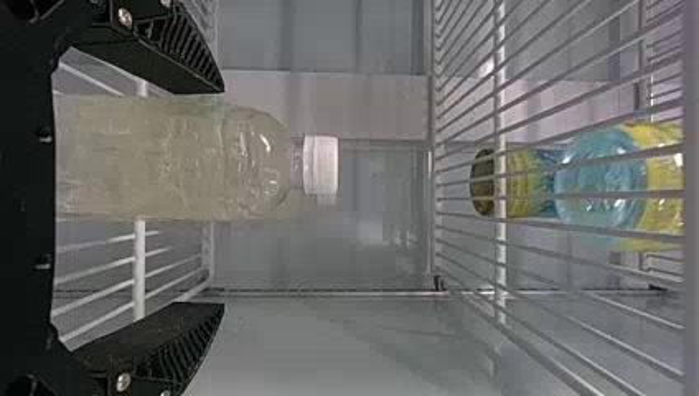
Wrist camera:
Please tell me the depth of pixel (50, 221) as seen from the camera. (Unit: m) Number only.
0.082

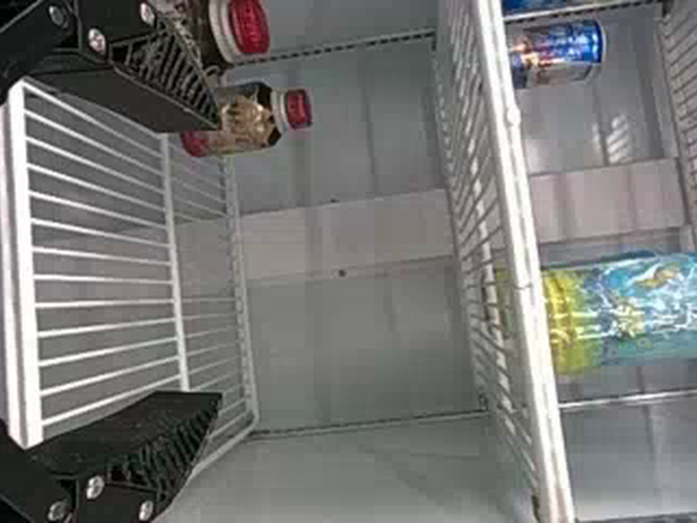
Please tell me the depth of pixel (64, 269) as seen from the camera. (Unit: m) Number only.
0.646

